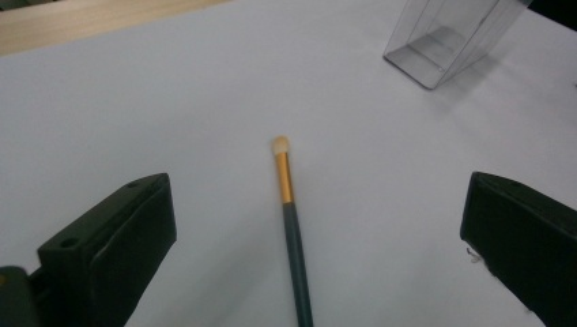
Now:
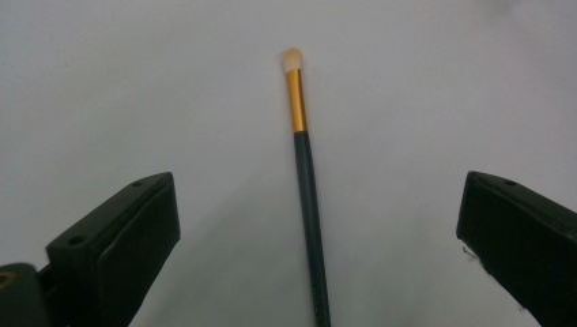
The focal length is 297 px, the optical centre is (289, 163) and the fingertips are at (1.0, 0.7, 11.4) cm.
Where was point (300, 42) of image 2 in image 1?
[287, 132]
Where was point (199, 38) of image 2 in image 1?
[202, 127]
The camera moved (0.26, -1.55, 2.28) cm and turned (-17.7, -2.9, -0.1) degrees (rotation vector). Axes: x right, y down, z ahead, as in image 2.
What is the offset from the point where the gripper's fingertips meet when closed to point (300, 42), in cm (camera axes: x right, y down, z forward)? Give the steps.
Same point in image 1: (287, 132)
Lens distortion: small
With the camera's turn undone = (287, 132) rotated by (17.7, 2.9, 0.1) degrees = (303, 33)
Shift in y = 33 - 42 = -9 px, too small to triangulate
Depth ≈ 16.8 cm
Right of the camera = (x - centre x) · depth / focal length = (300 - 289) · 16.8 / 297 = 0.6 cm
Down from the camera = (y - centre y) · depth / focal length = (42 - 163) · 16.8 / 297 = -6.8 cm
From the fingertips = (right, down, depth) - fingertips = (0.6, -6.8, 16.8) - (1.0, 0.7, 11.4) = (-0.4, -7.5, 5.4) cm
Between the fingers? no
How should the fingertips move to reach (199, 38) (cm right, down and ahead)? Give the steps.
Same point in image 1: (202, 127)
Lens distortion: small, but the shift is too small to rely on once the turn is undone
Depth ≈ 16.1 cm
Right of the camera = (x - centre x) · depth / focal length = (199 - 289) · 16.1 / 297 = -4.9 cm
Down from the camera = (y - centre y) · depth / focal length = (38 - 163) · 16.1 / 297 = -6.8 cm
From the fingertips = (right, down, depth) - fingertips = (-4.9, -6.8, 16.1) - (1.0, 0.7, 11.4) = (-5.9, -7.5, 4.7) cm
Between the fingers? no
